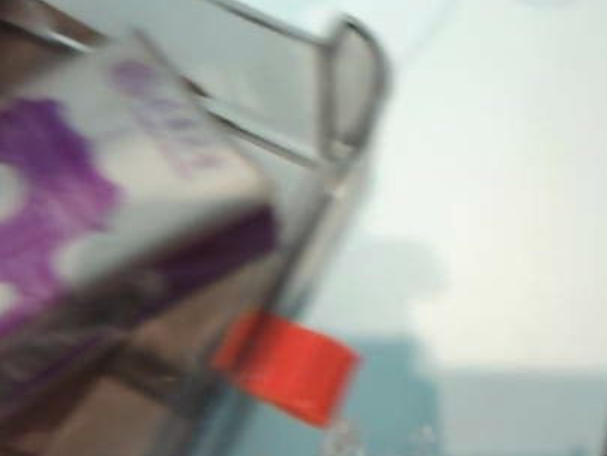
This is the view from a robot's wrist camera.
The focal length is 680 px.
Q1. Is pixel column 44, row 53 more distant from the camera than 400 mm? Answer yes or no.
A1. No

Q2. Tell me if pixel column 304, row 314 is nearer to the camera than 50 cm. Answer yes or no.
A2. Yes

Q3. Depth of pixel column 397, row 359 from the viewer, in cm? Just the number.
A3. 29

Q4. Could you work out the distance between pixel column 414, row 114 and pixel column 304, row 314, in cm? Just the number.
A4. 12

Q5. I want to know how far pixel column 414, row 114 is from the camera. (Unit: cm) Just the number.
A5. 35

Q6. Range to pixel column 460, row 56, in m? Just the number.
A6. 0.37

